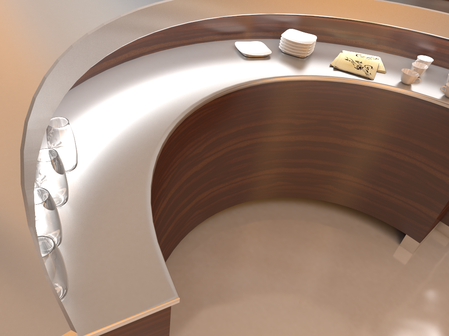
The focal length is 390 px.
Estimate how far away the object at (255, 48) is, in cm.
178.2
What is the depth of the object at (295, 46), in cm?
182.9
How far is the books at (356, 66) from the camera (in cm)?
179.8
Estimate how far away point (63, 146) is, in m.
0.944
